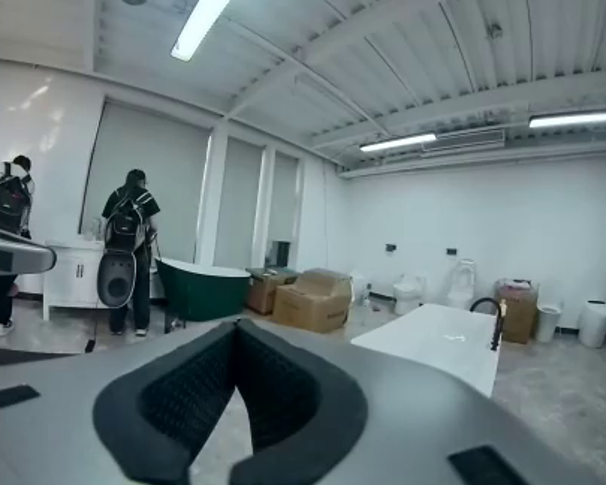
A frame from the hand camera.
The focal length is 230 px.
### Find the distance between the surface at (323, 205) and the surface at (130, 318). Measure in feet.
12.1 feet

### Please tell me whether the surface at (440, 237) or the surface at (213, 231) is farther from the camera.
The surface at (440, 237)

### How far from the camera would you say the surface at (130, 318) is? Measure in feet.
6.1 feet

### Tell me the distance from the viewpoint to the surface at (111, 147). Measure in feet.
6.1 feet

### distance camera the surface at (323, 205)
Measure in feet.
14.6 feet

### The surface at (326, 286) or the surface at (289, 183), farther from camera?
The surface at (289, 183)

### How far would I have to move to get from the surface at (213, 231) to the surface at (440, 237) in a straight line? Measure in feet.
12.1 feet

